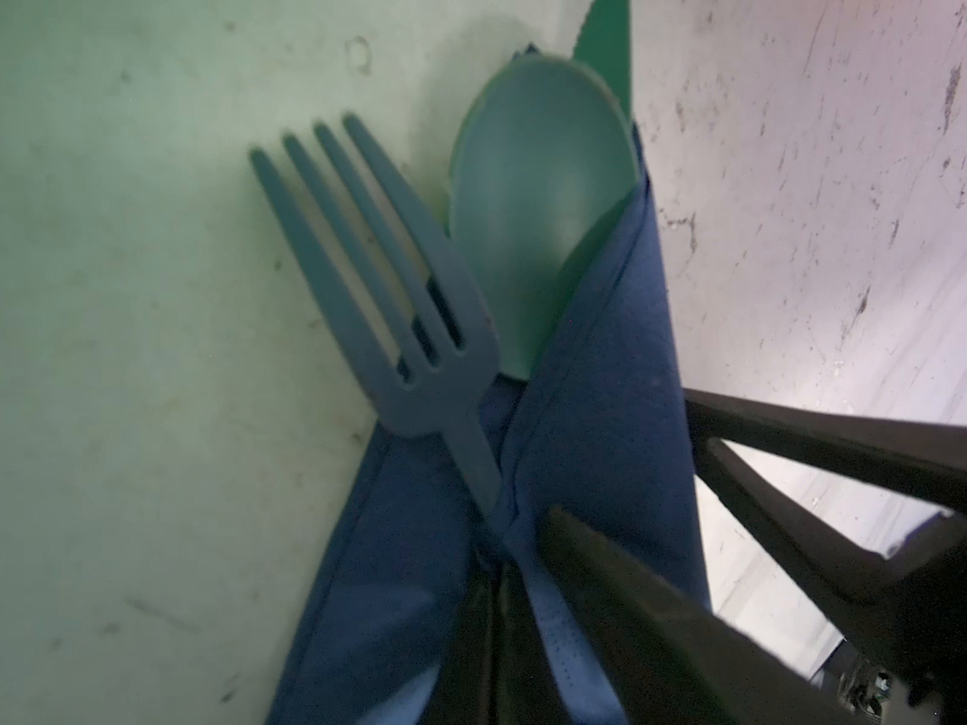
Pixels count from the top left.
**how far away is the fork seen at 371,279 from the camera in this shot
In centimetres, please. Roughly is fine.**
Approximately 6cm.

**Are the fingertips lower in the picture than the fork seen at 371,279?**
Yes.

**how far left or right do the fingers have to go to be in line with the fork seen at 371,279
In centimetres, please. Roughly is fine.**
I'd say 2cm to the left.

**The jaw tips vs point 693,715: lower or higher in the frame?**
The jaw tips are higher in the frame.

